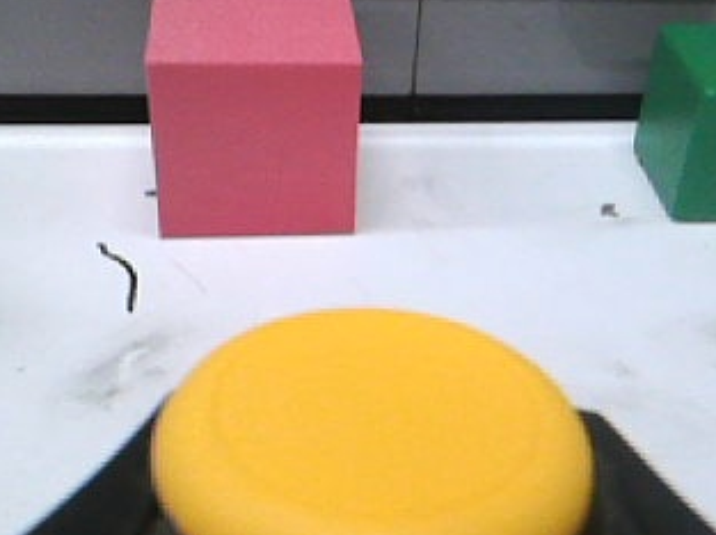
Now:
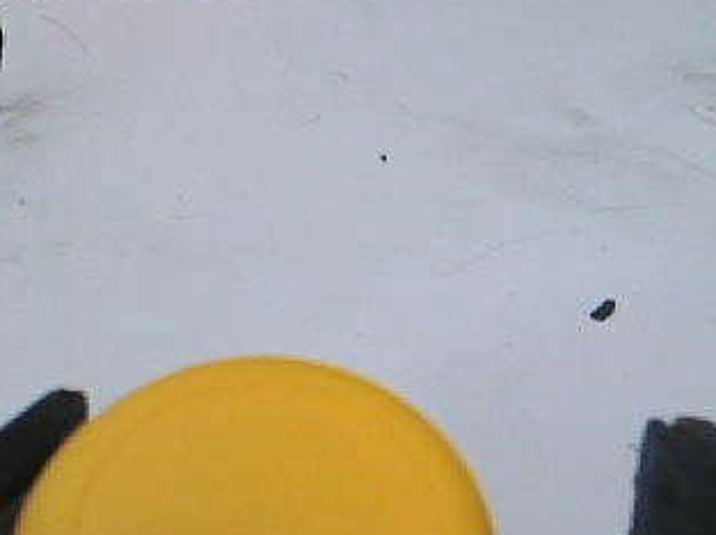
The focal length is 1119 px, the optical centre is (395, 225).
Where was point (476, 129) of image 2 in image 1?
hidden
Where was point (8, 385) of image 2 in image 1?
out of view
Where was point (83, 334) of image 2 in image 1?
out of view
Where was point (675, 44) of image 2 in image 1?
[706, 304]
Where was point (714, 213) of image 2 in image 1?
out of view
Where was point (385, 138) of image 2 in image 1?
hidden
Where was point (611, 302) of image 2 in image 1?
out of view
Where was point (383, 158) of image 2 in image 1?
hidden
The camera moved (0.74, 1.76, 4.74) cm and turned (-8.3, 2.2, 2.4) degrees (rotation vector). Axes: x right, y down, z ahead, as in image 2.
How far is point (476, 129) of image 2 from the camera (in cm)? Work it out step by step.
In image 1: hidden, so can't triangulate
Depth ~ 25.4 cm
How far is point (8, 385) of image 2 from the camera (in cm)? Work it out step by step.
In image 1: out of view, so can't triangulate
Depth ~ 19.3 cm
